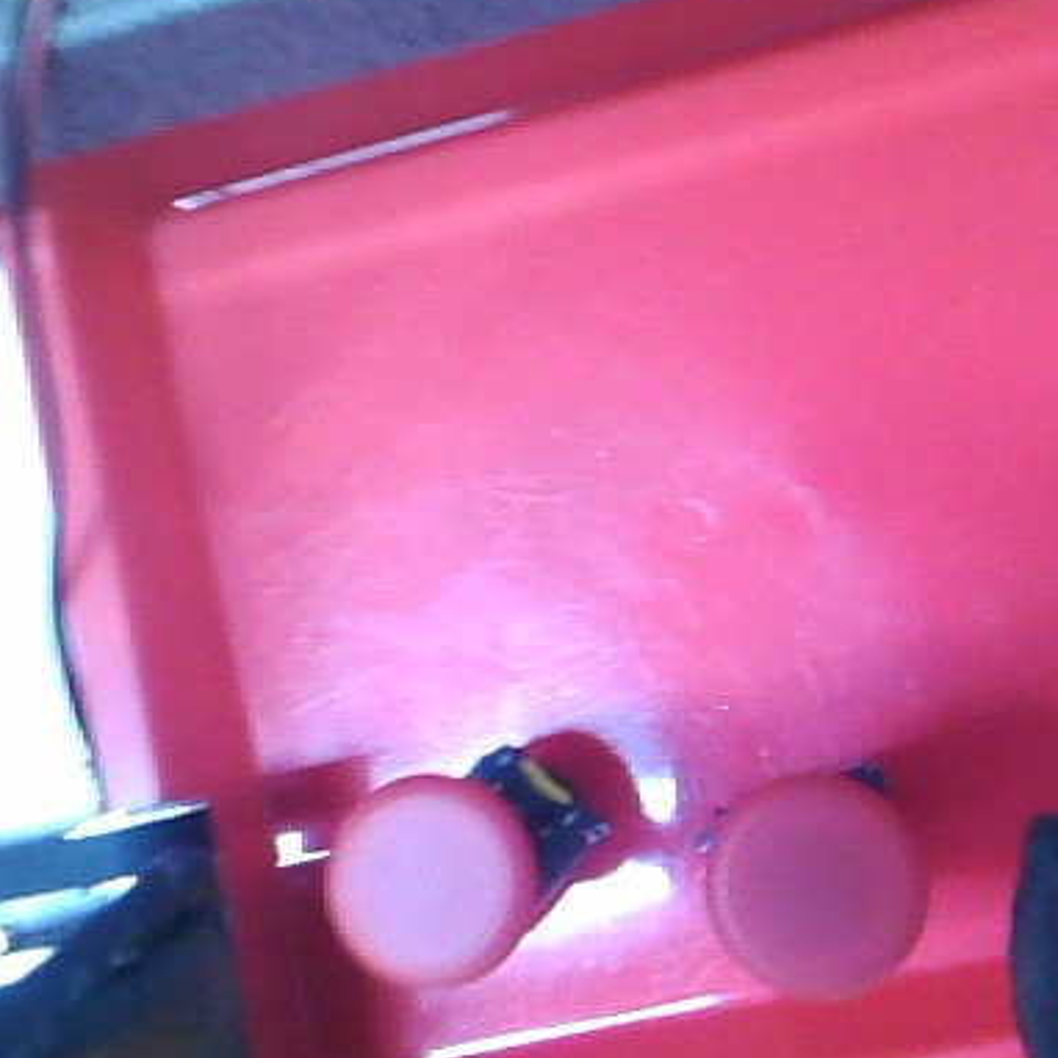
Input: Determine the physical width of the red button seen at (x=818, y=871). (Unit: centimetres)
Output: About 3.6 centimetres.
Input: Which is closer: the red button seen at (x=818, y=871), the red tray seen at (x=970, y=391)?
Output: The red button.
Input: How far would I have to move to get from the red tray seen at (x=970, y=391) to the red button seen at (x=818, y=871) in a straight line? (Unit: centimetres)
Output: About 13.0 centimetres.
